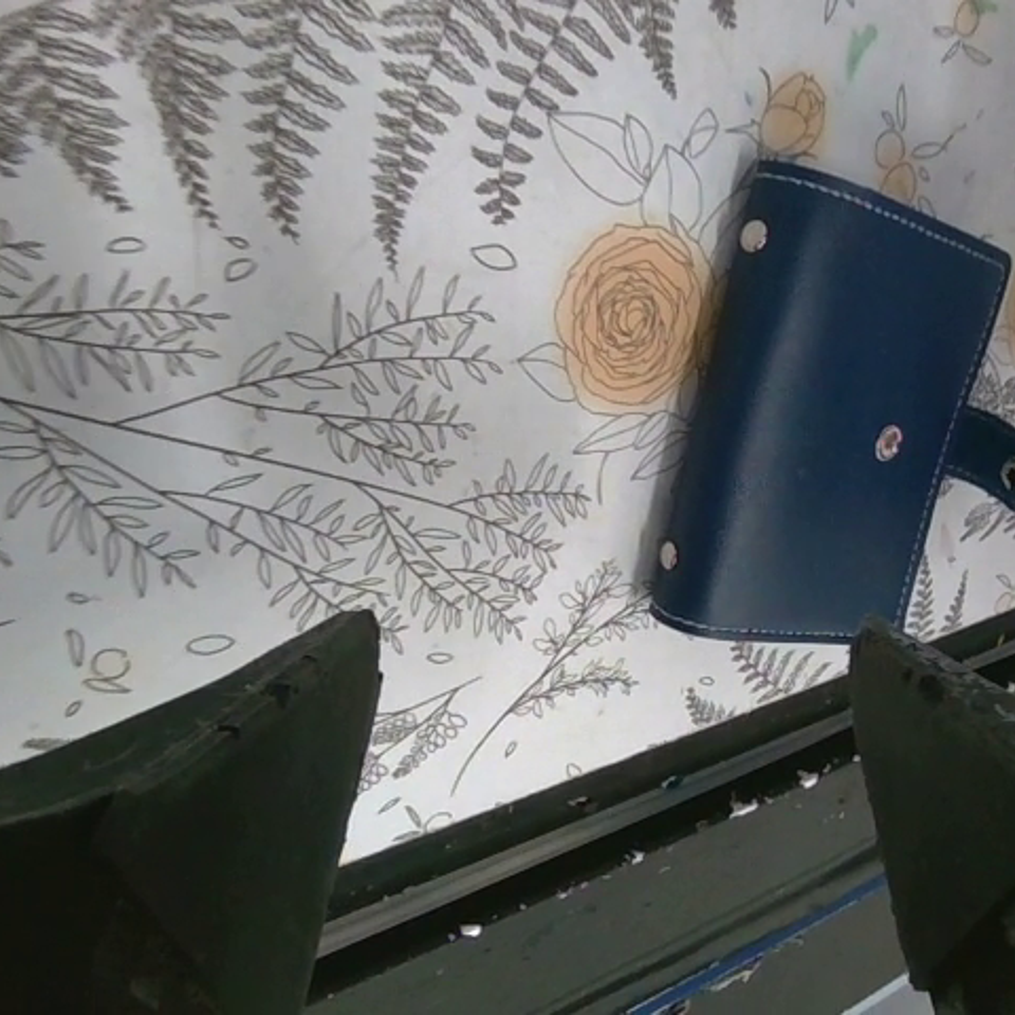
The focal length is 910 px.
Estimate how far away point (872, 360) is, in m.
0.208
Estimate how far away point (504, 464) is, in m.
0.188
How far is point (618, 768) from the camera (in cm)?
23.8
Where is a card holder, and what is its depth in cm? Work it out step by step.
Position in the image: (836, 423)
Edge pixels: (811, 639), (919, 212)
Span in pixels = sqrt((919 - 811)^2 + (639 - 212)^2) = 440 px
True span ≈ 10.3 cm
Depth = focal length * true span / span in pixels = 910 * 10.3 / 440 = 21.3 cm
